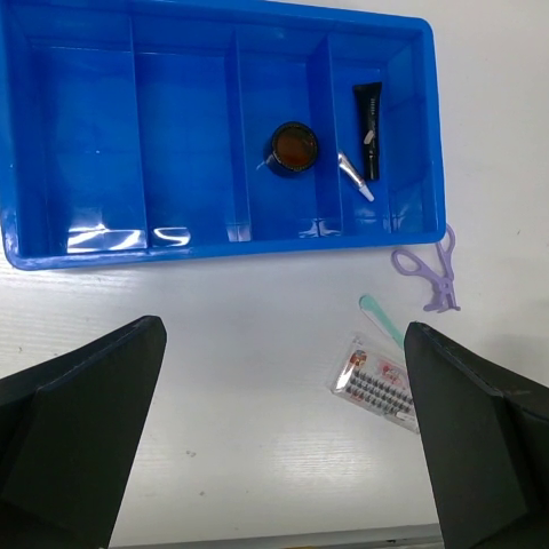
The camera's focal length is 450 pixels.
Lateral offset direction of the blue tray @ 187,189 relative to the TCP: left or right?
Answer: left
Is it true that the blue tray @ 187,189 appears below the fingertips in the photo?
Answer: no
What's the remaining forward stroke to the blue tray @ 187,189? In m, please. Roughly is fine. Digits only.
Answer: 0.24
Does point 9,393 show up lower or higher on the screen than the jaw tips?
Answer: lower
